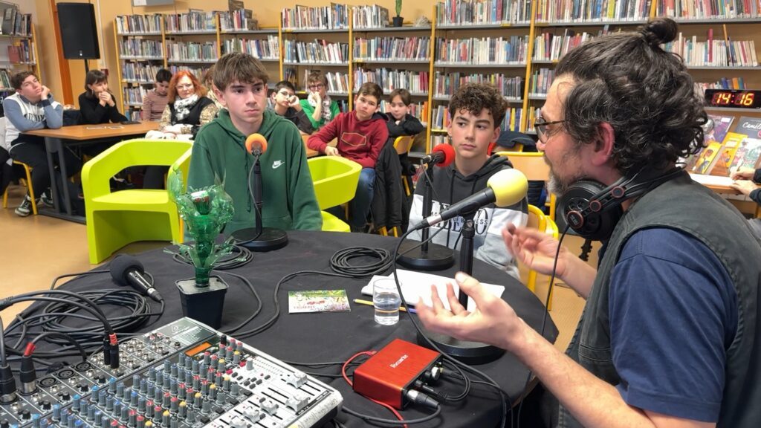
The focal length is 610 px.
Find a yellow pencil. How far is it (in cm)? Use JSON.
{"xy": [371, 305], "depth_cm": 113.4}
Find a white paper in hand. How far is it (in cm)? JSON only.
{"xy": [423, 287], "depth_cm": 117.8}
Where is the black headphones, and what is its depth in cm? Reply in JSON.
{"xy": [605, 201], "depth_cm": 88.5}
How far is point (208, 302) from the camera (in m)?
1.02
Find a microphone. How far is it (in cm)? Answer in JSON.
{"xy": [493, 193], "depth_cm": 95.3}
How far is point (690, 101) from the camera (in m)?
0.86
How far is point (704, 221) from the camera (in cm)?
76.2
